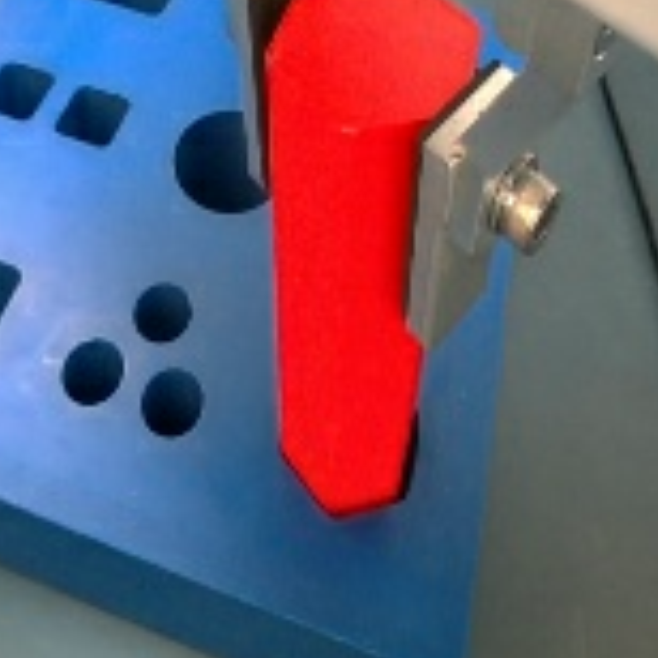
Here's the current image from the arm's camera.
the spot at pixel <638, 634> camera depth (millimetres): 232
the spot at pixel <262, 553> observed depth (millimetres): 182
closer one (the spot at pixel <651, 480>, the spot at pixel <390, 322>): spot at pixel <390, 322>
real distance the spot at pixel <390, 322> to the spot at pixel <613, 395> (millimetres): 174
the spot at pixel <608, 433> depth (millimetres): 270
depth to the spot at pixel <284, 348> (millimetres): 165
the spot at pixel <613, 395> z-depth (millimetres): 279
